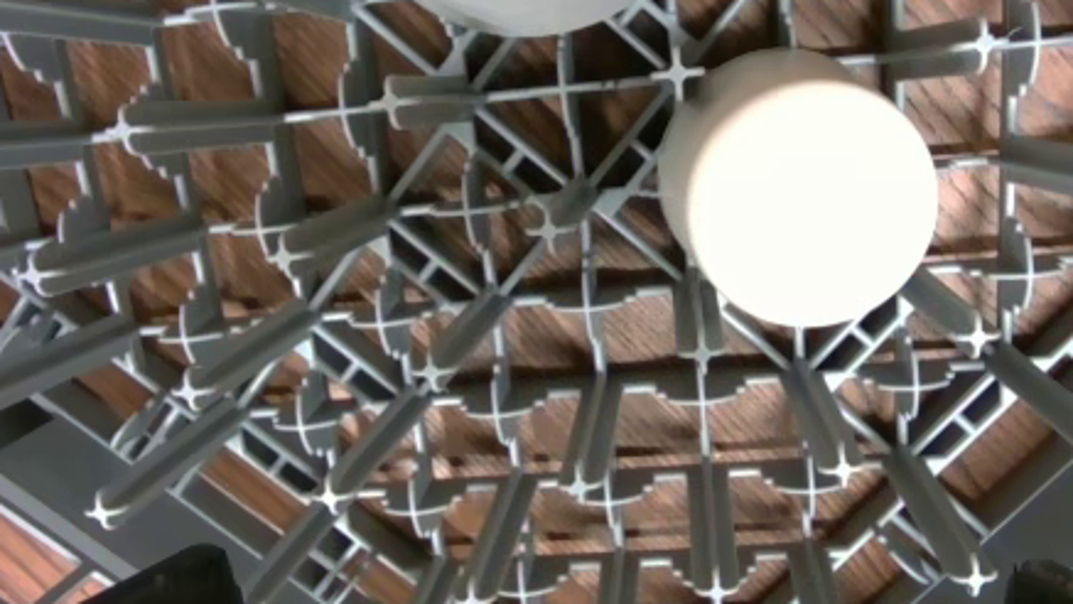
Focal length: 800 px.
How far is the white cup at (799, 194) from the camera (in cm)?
19.5
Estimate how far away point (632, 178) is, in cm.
28.0
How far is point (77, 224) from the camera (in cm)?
28.7
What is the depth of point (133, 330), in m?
0.31
